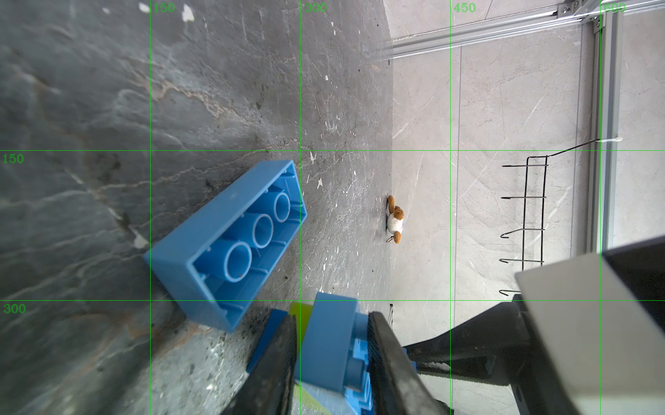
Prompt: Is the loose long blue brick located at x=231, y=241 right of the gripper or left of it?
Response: left

